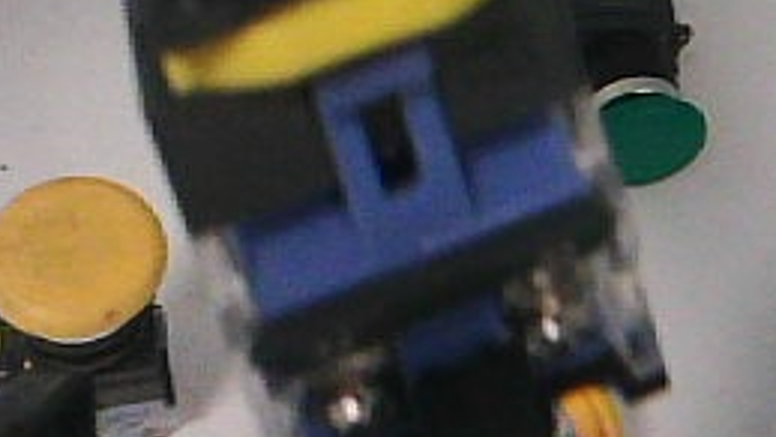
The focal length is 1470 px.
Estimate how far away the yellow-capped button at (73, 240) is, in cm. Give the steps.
Real size ≈ 3.7 cm
Edge pixels: (73, 178), (73, 342)
Size in the image = 342 - 178 = 164 px
Distance = focal length × real size / size in the image = 1470 × 3.7 / 164 = 33.2 cm
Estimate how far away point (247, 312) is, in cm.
16.1
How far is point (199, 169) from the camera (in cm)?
15.6
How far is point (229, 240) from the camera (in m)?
0.16
